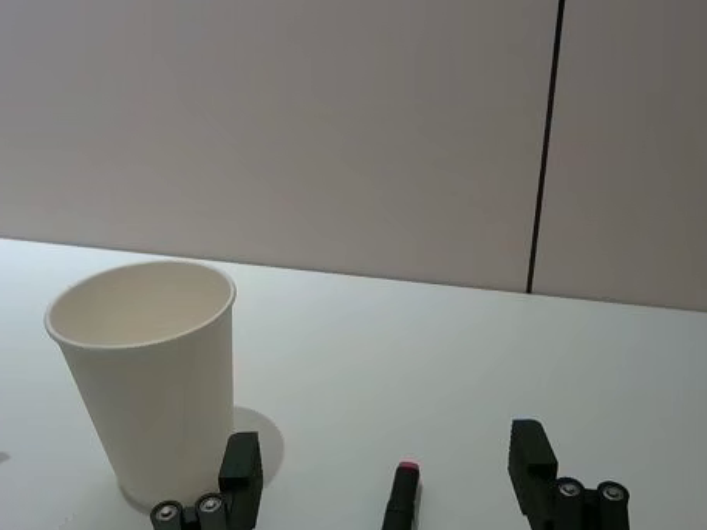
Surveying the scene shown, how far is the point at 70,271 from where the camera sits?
1.907 ft

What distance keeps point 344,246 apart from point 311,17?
0.645 ft

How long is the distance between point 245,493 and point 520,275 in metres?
0.417

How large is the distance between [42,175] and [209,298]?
0.350 meters

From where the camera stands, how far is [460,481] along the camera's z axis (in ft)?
1.138

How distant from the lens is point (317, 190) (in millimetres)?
540

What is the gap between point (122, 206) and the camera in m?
0.594

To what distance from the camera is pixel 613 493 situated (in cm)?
14.0

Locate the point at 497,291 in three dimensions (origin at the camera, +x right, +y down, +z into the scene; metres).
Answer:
(0.128, 0.024, 0.539)

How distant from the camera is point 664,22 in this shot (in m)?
0.411

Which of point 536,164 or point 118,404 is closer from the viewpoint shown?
point 118,404

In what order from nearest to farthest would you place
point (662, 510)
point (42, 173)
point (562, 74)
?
1. point (662, 510)
2. point (562, 74)
3. point (42, 173)

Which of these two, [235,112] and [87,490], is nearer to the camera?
[87,490]

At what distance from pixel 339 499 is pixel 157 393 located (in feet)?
0.398

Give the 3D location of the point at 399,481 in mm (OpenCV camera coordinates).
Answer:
(25, 116, 326)

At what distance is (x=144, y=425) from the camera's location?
0.294 metres

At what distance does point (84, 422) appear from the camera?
0.401 meters

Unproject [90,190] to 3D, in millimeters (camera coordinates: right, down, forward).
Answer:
(-254, -72, 594)

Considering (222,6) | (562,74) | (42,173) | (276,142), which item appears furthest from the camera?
(42,173)

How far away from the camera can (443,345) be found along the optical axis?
18.43 inches

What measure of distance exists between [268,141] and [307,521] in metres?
0.323

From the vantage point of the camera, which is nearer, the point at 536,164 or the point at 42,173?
the point at 536,164

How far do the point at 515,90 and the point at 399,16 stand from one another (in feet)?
0.342
